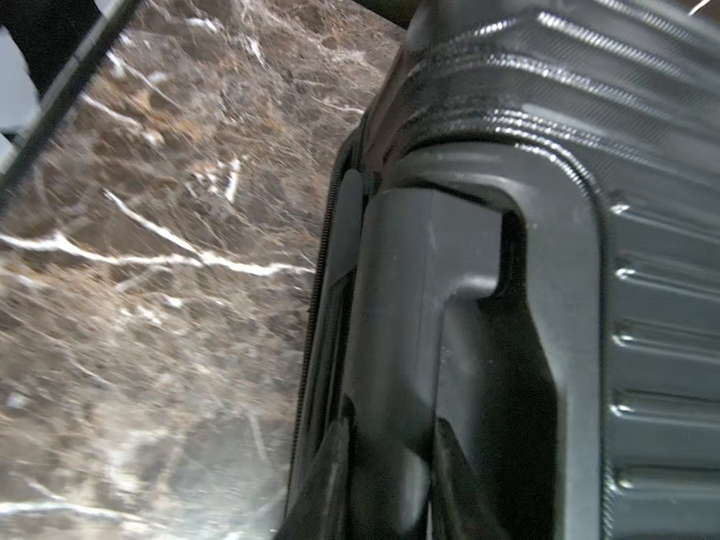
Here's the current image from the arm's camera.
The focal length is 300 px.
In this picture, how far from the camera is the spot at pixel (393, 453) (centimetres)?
8 centimetres
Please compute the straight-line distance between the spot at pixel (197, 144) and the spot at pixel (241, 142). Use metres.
0.04 metres
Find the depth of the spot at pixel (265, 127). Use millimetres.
298 millimetres
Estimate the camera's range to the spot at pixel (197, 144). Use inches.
11 inches
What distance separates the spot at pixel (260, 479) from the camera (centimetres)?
24 centimetres
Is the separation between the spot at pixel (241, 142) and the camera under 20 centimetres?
no
